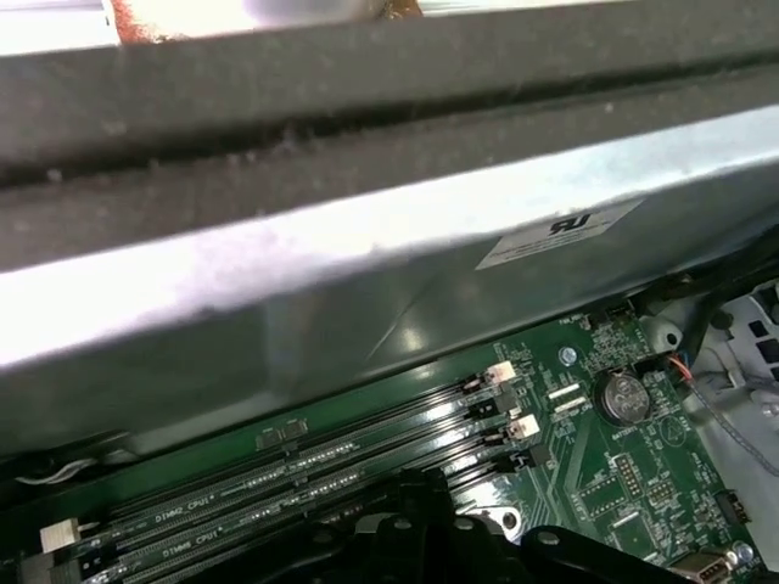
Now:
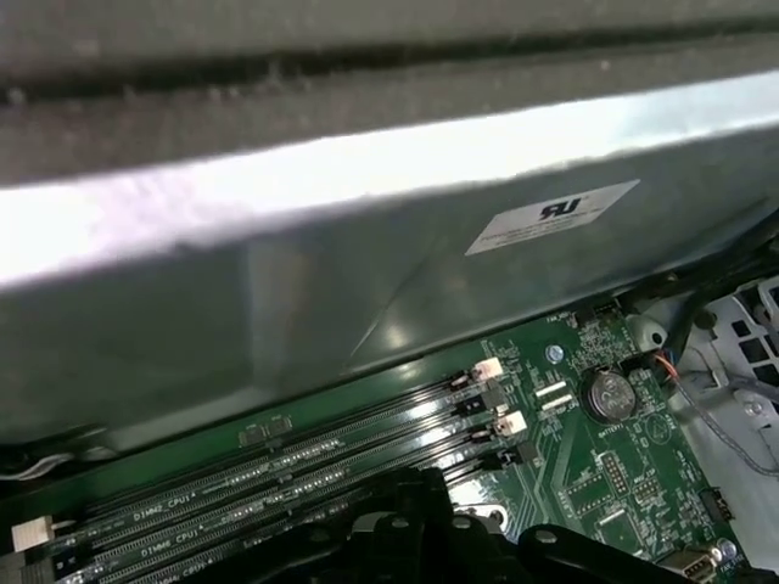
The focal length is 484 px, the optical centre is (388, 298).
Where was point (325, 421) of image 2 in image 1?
[340, 425]
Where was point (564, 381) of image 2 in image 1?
[577, 383]
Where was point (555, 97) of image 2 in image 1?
[559, 144]
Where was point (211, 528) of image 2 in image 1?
[230, 530]
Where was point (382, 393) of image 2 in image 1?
[397, 396]
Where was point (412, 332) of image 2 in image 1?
[426, 337]
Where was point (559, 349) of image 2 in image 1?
[572, 352]
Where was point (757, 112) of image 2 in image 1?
[761, 147]
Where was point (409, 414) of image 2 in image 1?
[423, 417]
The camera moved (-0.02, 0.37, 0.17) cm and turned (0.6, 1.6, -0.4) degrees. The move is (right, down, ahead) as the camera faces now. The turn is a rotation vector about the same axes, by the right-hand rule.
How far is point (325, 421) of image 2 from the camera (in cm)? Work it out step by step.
In image 1: (340, 425)
Lens distortion: small
With the camera's turn undone = (340, 425) rotated by (-0.6, -1.6, 0.4) degrees = (325, 430)
Disparity in y = 430 - 421 = 9 px, too small to triangulate
Estimated depth ~ 16.8 cm
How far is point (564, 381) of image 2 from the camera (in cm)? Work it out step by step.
In image 1: (577, 383)
Lens distortion: small
With the camera's turn undone = (577, 383) rotated by (-0.6, -1.6, 0.4) degrees = (561, 389)
Disparity in y = 389 - 381 = 8 px, too small to triangulate
Estimated depth ~ 19.8 cm
